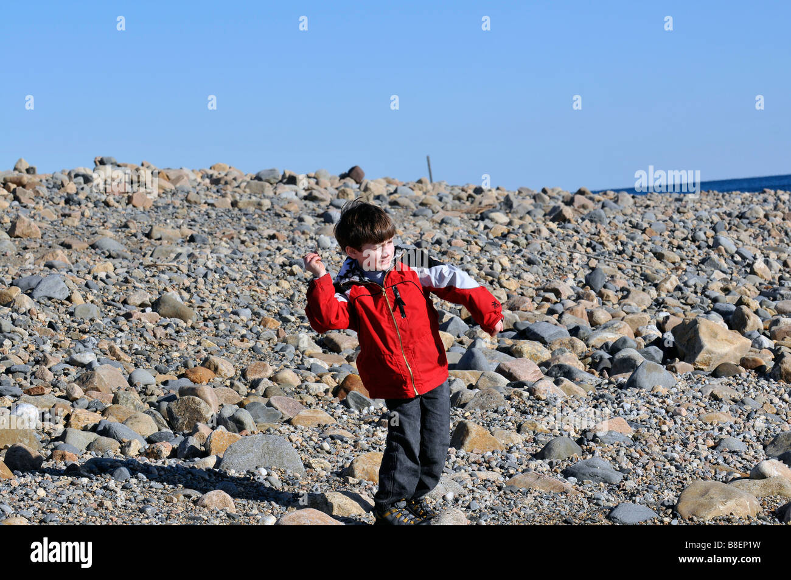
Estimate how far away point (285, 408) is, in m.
5.395
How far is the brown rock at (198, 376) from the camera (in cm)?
614.8
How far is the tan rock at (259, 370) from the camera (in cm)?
624.2
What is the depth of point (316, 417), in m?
5.090
